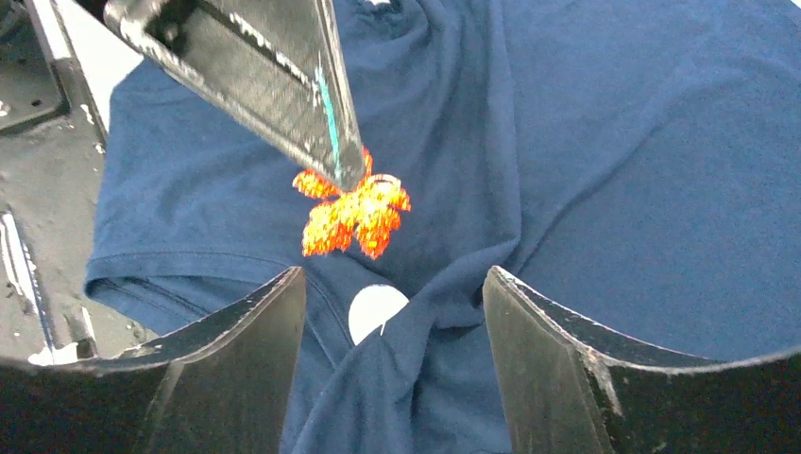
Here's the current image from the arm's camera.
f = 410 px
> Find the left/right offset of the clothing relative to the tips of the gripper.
Just about 5.4 in to the right.
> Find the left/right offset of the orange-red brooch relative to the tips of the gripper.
Just about 0.5 in to the left.
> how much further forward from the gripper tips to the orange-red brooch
That'd be 0.9 in.
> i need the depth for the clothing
11.9 in.
